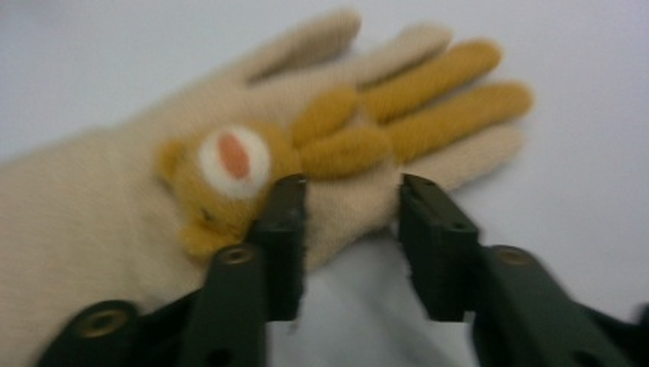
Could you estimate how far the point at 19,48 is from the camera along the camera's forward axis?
16.6 cm

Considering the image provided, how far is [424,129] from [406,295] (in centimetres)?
5.8

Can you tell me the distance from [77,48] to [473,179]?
19.6 cm

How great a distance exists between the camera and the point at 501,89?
0.129 meters

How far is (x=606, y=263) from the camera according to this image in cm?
11.4

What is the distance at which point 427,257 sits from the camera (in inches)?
2.97

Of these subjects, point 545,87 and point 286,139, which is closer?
point 286,139

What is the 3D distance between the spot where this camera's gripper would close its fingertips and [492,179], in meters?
0.054

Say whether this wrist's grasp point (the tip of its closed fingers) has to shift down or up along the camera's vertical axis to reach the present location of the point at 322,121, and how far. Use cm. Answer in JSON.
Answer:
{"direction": "up", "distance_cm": 2.8}

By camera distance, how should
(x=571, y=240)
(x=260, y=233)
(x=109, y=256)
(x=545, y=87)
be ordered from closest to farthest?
(x=260, y=233) < (x=109, y=256) < (x=571, y=240) < (x=545, y=87)

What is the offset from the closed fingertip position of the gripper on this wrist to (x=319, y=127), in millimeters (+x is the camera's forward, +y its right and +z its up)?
(5, -11, 26)

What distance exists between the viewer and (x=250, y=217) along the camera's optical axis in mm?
96

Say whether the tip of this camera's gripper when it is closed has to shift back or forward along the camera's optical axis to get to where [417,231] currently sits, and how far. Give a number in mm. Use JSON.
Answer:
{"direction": "back", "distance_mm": 30}

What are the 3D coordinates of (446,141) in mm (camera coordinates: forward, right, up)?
(120, 44, 15)

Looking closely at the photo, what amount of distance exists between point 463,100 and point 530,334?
0.095m

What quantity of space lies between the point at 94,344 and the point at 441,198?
0.255 feet

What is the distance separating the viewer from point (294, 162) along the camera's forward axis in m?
0.108

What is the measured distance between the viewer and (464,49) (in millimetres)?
138

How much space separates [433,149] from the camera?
0.120 m

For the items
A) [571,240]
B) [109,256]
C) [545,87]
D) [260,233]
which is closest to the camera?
[260,233]

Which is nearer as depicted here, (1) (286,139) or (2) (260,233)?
(2) (260,233)

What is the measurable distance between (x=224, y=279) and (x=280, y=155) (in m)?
0.052

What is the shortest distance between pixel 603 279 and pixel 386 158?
84mm

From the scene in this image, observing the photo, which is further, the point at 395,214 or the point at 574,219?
the point at 574,219

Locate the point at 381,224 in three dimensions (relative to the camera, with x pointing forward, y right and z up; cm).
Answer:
(10.1, 1.8, -1.2)

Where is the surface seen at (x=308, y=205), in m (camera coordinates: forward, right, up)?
(0.101, -0.005, -0.007)

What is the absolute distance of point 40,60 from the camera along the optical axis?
0.533ft
